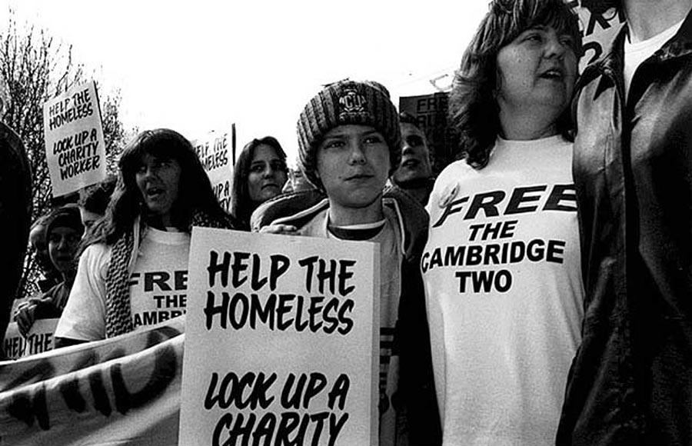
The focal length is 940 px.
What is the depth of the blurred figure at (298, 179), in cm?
471.1
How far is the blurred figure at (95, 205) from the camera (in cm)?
538.7
